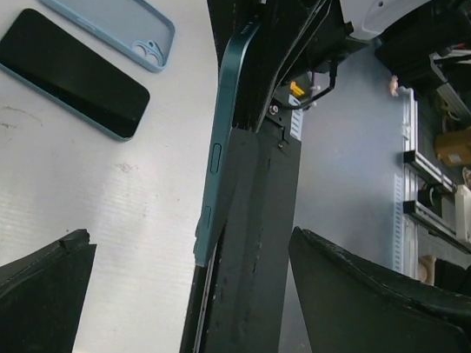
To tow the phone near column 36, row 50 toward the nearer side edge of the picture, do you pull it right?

no

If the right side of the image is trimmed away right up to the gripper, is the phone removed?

no

